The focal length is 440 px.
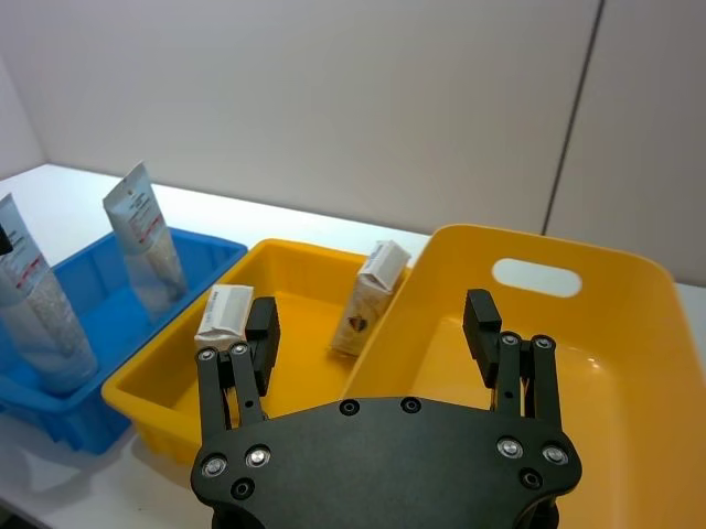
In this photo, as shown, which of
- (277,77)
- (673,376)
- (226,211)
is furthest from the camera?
(226,211)

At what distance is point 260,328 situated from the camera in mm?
166

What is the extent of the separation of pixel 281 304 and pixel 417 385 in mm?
184

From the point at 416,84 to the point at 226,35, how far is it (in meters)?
0.253

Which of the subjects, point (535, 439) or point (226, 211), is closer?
point (535, 439)

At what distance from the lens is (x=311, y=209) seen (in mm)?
681

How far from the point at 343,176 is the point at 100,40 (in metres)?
0.406

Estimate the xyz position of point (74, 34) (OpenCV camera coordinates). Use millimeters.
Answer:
(-411, -336, 629)

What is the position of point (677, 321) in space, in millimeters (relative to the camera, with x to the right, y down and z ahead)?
(242, 43, 322)

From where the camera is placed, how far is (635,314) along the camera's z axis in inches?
14.96

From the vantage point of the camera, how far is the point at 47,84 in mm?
708

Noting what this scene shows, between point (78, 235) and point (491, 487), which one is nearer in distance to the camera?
point (491, 487)

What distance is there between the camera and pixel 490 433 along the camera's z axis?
11.4 centimetres

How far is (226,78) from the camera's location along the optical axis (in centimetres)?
59.3

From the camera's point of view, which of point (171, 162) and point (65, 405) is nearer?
point (65, 405)

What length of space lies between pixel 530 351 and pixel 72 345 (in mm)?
391

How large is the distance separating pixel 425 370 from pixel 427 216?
0.877ft

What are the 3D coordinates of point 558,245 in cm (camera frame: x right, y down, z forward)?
(18.1, -1.6, 38.2)

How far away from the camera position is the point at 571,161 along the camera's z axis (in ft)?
1.664

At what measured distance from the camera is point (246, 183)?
693mm

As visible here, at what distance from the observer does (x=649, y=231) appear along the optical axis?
0.531 m

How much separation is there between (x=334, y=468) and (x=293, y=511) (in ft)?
0.045

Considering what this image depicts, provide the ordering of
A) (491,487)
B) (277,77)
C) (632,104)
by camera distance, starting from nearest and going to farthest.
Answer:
(491,487) < (632,104) < (277,77)
